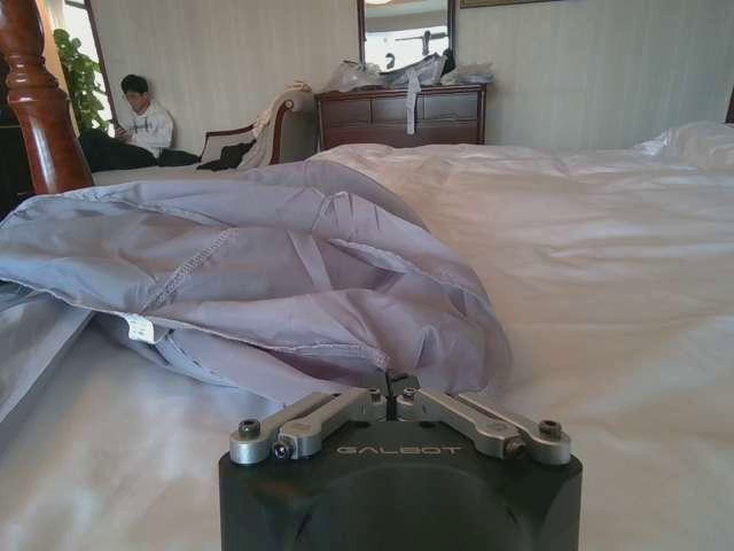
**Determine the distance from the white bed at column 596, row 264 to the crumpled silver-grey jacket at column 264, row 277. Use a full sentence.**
The white bed at column 596, row 264 and the crumpled silver-grey jacket at column 264, row 277 sit about 0.344 m from each other.

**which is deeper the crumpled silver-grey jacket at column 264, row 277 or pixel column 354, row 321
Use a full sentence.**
From the camera's viewpoint, the farther of the crumpled silver-grey jacket at column 264, row 277 and pixel column 354, row 321 is the crumpled silver-grey jacket at column 264, row 277.

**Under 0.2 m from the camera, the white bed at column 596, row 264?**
No.

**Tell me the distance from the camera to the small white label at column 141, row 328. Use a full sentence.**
From the lens, the small white label at column 141, row 328 is about 0.295 m away.

